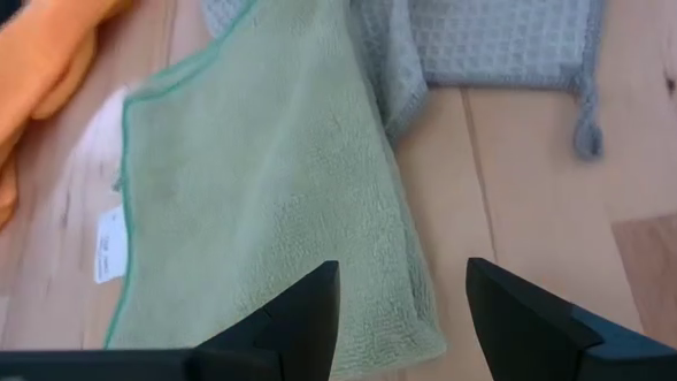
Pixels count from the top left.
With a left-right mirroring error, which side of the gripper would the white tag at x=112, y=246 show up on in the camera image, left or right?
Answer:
Right
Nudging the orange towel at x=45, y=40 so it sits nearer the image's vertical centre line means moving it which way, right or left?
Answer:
Right
